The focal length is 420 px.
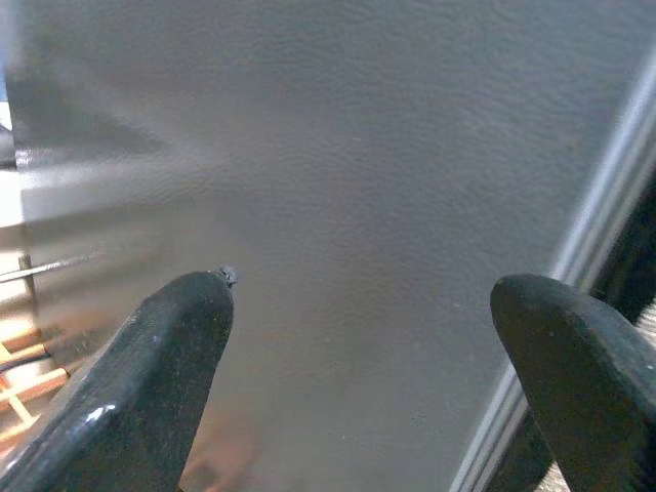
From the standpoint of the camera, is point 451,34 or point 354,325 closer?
point 451,34

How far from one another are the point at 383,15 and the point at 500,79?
4.7 centimetres

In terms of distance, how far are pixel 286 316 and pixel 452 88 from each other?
0.438 ft

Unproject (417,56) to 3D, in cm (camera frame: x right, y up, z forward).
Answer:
(3.0, 6.5, 14.0)

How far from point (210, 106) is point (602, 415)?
0.656 ft

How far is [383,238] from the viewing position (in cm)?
16.7

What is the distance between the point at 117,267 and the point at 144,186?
0.301ft

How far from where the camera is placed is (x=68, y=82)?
0.950 feet

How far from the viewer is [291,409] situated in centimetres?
23.3

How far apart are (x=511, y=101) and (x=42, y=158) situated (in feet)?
1.25

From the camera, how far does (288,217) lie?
19.5cm

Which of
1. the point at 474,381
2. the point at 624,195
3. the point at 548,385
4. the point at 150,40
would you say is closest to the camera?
the point at 548,385

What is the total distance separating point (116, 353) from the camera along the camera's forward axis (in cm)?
6.2

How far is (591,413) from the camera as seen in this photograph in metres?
0.07

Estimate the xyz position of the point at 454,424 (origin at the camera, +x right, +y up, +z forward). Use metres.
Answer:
(0.051, -0.073, 0.171)

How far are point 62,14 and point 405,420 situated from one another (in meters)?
0.32

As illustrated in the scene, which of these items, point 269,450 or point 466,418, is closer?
point 466,418

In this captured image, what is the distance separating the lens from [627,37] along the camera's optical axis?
10.7 centimetres

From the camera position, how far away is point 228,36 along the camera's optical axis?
18.7cm

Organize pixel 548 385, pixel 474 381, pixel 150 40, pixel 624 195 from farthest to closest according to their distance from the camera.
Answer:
pixel 150 40 > pixel 474 381 > pixel 624 195 > pixel 548 385

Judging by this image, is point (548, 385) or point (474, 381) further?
point (474, 381)

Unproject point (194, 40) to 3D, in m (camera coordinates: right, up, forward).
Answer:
(-0.066, 0.102, 0.200)

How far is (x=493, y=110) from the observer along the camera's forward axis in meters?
0.13
